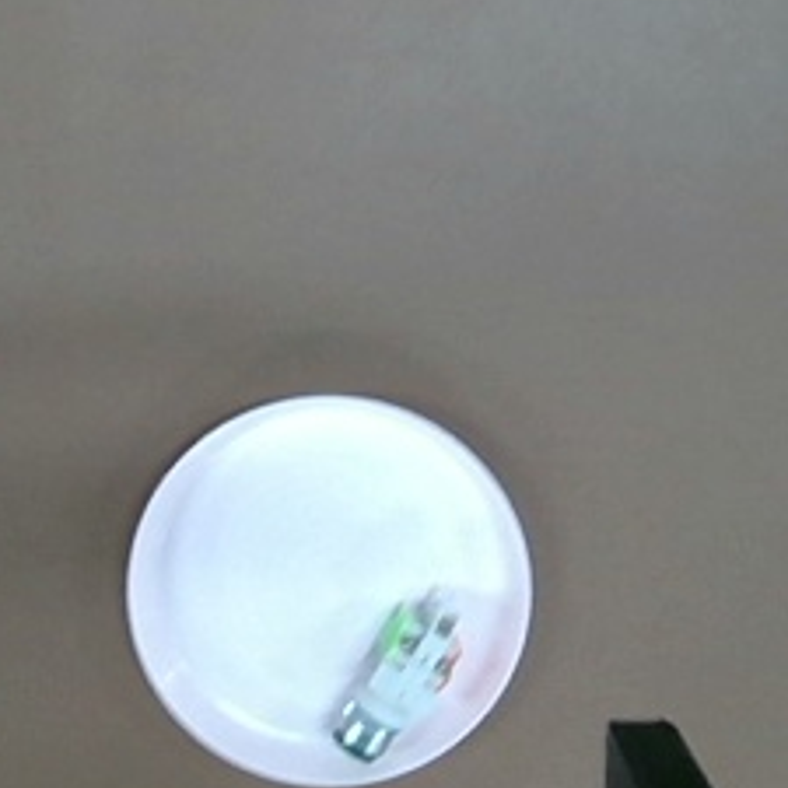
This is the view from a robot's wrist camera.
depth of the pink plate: 63.6 cm.
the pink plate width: 18.8 cm.
